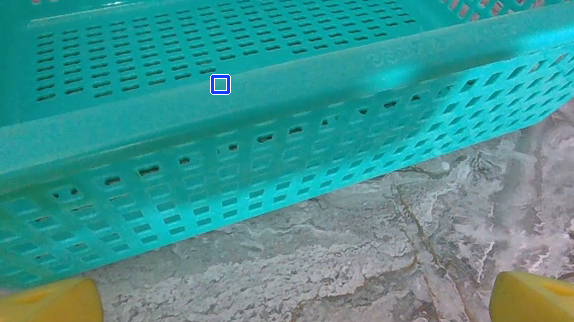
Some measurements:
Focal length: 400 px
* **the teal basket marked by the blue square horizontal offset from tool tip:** 0.6 in to the left
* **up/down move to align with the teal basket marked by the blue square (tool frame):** 1.9 in up
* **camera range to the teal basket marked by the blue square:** 3.2 in
